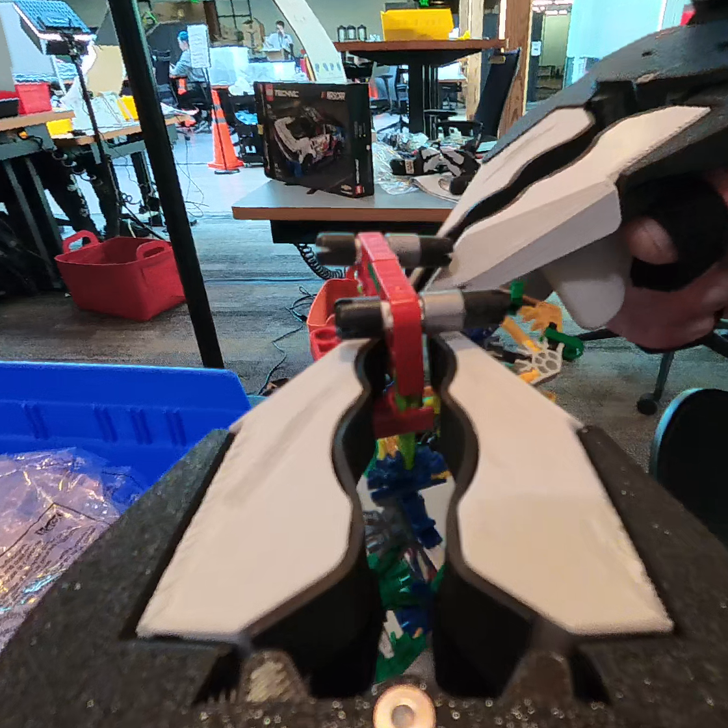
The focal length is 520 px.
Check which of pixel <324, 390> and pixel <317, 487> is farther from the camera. pixel <324, 390>
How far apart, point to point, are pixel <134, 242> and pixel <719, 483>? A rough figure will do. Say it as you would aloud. two hundred seventy-eight centimetres
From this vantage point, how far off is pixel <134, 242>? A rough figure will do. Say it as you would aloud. two hundred sixty-three centimetres
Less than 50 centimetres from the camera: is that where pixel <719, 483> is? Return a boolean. true
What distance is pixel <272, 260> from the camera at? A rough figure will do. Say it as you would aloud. three hundred one centimetres
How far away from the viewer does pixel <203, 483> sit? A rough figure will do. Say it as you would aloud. nine centimetres
